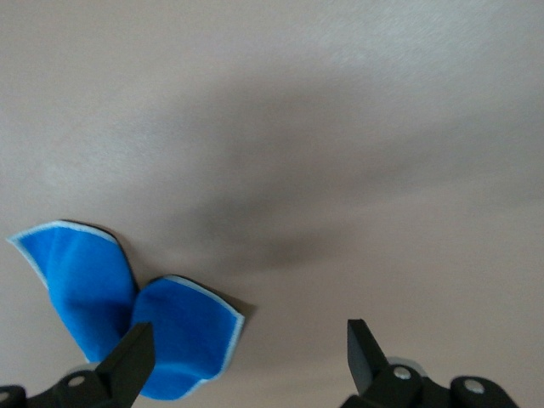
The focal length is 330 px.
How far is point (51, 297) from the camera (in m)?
0.275
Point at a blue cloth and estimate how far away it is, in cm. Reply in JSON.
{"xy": [80, 263], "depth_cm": 28.1}
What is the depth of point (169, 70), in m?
0.233
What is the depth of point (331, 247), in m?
0.265
